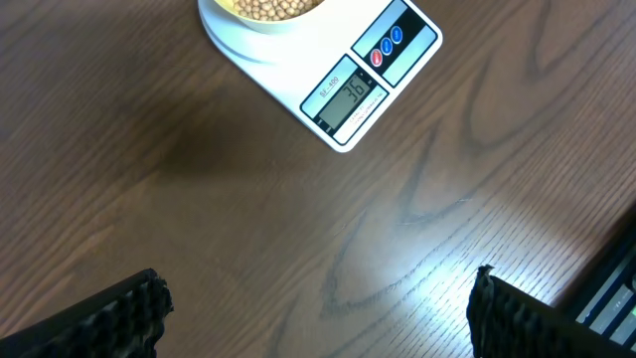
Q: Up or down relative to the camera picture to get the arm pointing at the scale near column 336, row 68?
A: Up
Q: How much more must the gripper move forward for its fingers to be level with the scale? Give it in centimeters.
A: 24.1 centimetres
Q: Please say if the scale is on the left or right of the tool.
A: Right
